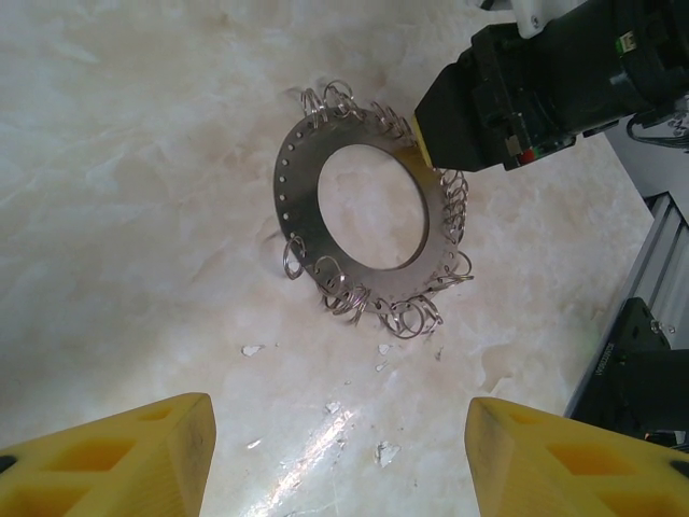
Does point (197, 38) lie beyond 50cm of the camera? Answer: nope
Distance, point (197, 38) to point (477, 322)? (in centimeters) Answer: 25.4cm
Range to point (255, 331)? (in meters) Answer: 0.214m
